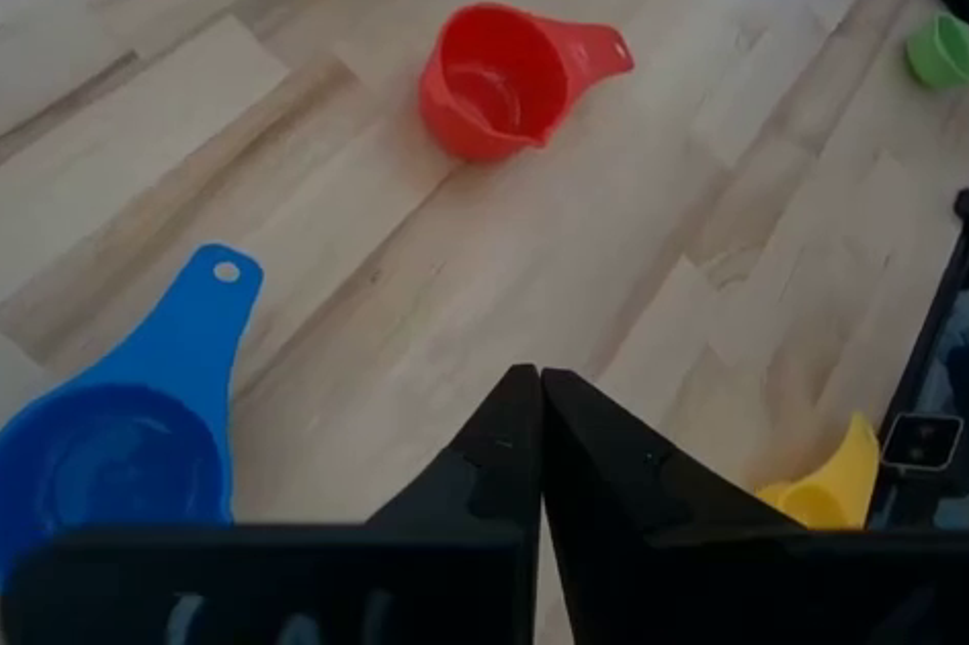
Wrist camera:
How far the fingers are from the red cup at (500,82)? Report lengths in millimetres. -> 303 millimetres
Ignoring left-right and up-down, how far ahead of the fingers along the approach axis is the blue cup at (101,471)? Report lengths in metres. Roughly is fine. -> 0.12 metres
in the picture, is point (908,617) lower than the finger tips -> Yes
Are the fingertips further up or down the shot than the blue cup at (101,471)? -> Up
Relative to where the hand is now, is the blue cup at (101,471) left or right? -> Left
